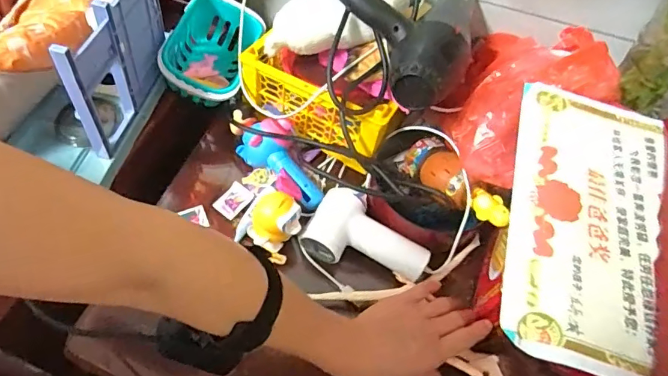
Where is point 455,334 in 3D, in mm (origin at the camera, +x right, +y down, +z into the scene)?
(122, 150, 503)

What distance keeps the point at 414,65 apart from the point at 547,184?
177 millimetres

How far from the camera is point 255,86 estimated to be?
648 mm

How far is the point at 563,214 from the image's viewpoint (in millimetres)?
456

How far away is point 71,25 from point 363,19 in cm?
36.8

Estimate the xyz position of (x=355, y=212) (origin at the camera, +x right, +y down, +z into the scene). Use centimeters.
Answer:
(2.5, 3.0, 59.2)

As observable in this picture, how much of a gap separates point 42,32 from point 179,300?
409mm

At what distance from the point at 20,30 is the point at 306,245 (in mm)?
436

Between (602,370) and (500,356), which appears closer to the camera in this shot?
(602,370)

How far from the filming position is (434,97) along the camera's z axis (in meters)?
0.520

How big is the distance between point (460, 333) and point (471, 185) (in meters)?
0.182

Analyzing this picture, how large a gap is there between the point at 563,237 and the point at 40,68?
58.7cm

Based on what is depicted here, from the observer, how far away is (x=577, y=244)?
1.449ft

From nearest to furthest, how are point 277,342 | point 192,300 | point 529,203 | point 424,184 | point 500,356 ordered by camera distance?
point 192,300 → point 277,342 → point 529,203 → point 500,356 → point 424,184

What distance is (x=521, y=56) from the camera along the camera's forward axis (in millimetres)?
552

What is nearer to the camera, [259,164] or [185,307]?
[185,307]

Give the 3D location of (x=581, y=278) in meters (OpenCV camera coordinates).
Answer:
(0.207, 0.076, 0.425)

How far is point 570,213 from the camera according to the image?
0.458 metres

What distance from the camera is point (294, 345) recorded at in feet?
1.305

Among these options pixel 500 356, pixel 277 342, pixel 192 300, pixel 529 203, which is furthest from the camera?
pixel 500 356

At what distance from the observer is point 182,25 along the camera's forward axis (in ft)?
2.087

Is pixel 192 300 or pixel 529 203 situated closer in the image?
pixel 192 300

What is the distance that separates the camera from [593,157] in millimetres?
496
